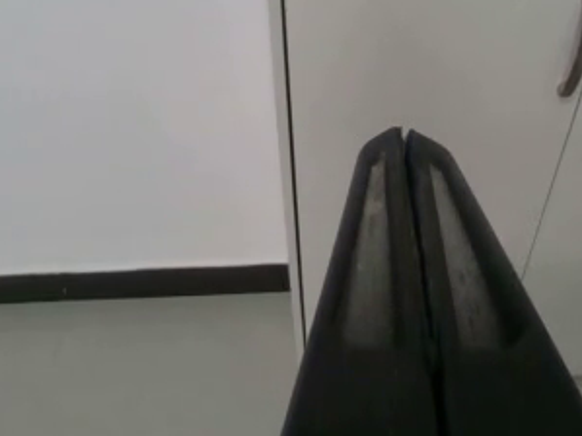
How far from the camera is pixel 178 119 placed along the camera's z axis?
76.8 centimetres

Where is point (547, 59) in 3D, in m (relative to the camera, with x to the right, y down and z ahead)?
(0.182, -0.112, 0.431)

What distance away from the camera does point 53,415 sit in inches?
35.71

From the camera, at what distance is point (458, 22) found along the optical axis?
0.404 metres

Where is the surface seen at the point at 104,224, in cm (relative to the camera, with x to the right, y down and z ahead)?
(-25.3, 0.8, 90.3)

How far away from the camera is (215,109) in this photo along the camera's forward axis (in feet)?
2.486

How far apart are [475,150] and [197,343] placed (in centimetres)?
59.0

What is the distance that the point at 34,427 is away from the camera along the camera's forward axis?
0.898 meters

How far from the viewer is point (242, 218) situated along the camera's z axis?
895mm

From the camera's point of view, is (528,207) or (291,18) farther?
(528,207)

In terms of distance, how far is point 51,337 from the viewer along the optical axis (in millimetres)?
976

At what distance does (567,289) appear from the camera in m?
0.637

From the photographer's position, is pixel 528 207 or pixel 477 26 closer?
pixel 477 26

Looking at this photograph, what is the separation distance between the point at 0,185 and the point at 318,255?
19.29 inches

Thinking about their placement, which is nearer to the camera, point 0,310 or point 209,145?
point 209,145

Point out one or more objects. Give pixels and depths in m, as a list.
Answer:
- cabinet (435, 36): 0.411 m

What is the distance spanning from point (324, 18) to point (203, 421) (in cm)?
64.5

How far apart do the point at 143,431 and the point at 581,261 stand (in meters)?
0.602
